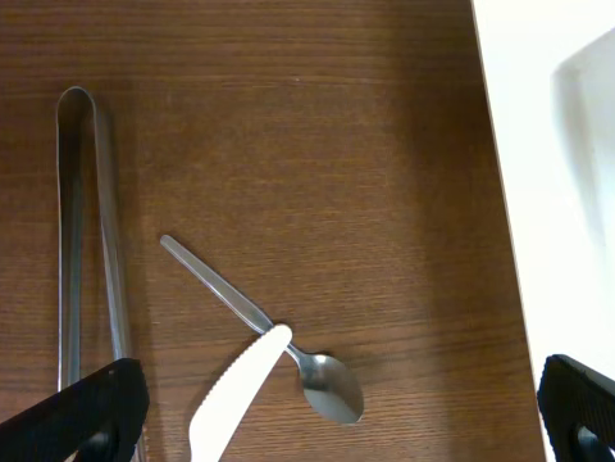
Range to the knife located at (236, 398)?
approx. 22.3 centimeters
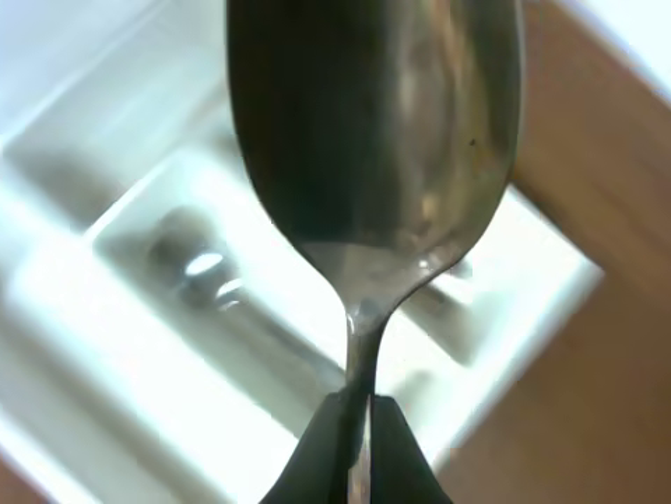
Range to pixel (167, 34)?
approx. 35.2 centimeters
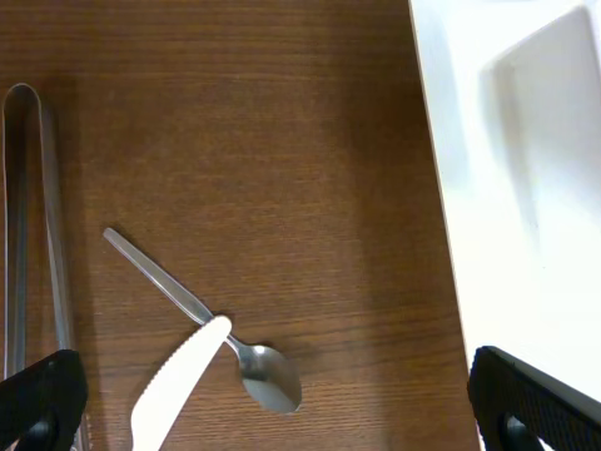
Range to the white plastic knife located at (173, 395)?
approx. 21.4 centimeters
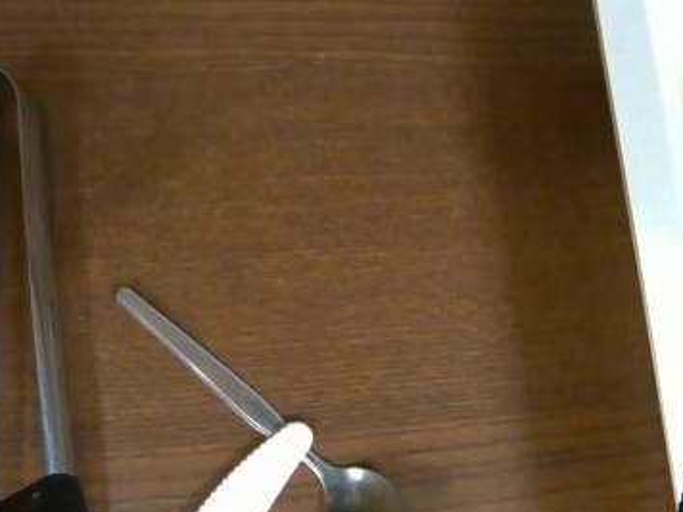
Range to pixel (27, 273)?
approx. 23.4 centimeters
